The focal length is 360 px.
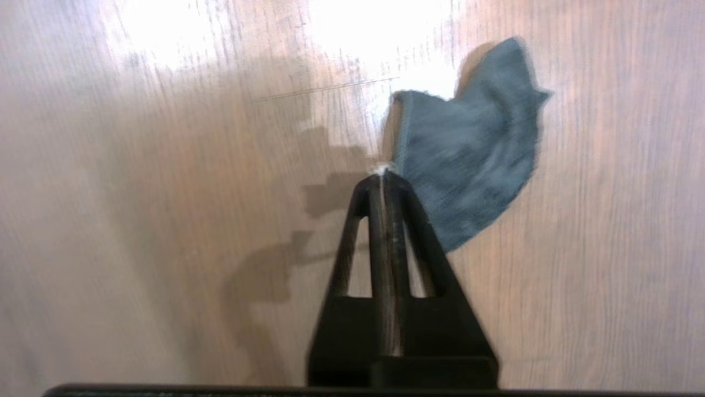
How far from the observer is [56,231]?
0.329 meters

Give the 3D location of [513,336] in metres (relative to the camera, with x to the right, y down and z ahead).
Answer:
(0.164, 0.146, 0.357)

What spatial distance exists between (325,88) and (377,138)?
0.061 metres

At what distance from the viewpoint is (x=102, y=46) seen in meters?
0.291

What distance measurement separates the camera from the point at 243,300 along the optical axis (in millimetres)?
347

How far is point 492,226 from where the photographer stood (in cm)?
33.0

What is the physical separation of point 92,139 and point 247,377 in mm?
273

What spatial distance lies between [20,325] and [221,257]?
0.732 ft

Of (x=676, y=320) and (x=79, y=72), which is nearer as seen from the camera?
(x=79, y=72)

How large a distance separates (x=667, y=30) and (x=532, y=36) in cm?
11.6

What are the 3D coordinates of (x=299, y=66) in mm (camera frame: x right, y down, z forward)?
(-43, -106, 295)

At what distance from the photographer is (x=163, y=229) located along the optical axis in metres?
0.329

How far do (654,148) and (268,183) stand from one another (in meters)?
0.349

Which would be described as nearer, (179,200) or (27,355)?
(179,200)

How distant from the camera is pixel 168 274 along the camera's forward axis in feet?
1.116

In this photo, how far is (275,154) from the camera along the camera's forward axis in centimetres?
31.2

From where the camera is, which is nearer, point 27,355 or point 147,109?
point 147,109

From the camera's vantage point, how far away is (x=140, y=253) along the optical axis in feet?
1.099

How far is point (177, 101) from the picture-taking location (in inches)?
11.85

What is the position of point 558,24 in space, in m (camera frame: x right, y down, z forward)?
(0.170, -0.139, 0.290)

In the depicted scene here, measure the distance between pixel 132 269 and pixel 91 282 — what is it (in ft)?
0.147
